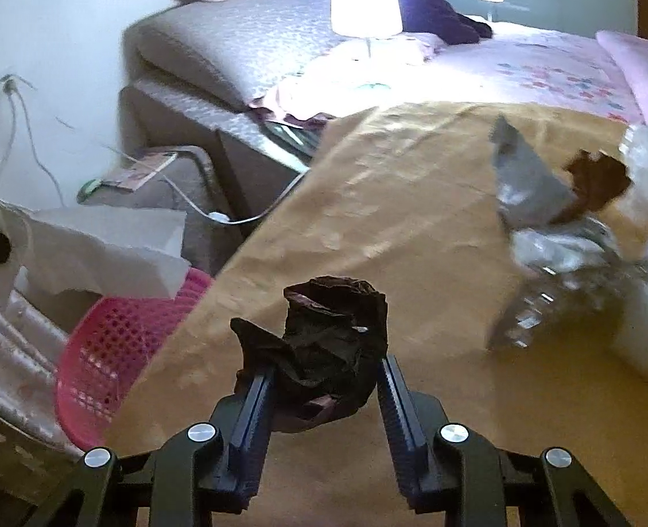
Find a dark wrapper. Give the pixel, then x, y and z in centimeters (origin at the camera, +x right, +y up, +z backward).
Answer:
[326, 341], at (0.1, -2.5, -11.4)

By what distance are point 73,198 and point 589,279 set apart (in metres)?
1.259

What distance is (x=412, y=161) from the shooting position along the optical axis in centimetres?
28.4

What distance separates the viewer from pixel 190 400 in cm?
16.9

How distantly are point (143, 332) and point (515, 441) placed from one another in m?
0.390

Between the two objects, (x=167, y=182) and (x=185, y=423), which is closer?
(x=185, y=423)

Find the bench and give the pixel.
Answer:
(388, 203)

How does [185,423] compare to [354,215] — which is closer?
[185,423]

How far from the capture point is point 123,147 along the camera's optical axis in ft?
3.427

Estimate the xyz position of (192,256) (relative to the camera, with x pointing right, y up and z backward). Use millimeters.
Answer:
(-394, 24, -1012)

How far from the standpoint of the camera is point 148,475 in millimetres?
63

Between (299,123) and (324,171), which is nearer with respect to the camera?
(324,171)

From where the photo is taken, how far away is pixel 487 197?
0.773 ft

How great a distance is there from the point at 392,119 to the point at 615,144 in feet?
0.830

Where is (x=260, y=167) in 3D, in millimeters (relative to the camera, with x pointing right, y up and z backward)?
(-173, 263, -938)

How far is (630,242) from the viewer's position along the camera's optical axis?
0.179 metres

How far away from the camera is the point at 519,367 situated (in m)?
0.146

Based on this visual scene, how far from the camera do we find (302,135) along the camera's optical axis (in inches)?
34.72

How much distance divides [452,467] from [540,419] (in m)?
0.094
